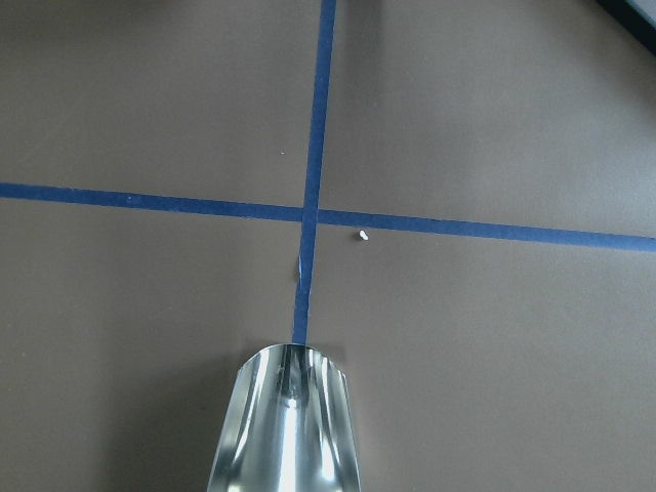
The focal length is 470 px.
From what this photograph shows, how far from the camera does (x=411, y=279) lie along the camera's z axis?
330mm

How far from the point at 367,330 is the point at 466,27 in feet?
0.732

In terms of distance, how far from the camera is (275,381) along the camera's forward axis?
311 millimetres

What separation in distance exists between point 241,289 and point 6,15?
0.243m

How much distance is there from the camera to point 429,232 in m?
0.331

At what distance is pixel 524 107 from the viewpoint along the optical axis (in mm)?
333

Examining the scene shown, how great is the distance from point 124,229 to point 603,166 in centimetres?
33.6

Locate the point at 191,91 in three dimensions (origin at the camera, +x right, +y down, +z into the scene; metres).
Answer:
(-0.094, -0.104, 0.323)

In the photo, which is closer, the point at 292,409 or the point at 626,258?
the point at 292,409

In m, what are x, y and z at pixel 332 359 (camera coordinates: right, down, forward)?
(0.002, 0.079, 0.328)

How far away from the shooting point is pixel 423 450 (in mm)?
331

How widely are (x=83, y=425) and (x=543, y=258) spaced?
33.8 cm

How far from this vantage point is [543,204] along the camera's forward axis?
1.096 feet

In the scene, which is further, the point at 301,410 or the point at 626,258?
the point at 626,258

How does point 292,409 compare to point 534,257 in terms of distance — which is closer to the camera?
point 292,409

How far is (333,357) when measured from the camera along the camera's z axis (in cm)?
32.8

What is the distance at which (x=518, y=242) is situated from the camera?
0.333 m

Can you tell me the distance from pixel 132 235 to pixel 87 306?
5.7 cm

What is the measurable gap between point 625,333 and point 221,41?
13.77 inches

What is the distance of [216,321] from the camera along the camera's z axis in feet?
1.063

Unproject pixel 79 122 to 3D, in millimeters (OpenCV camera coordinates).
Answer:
(-169, -82, 319)
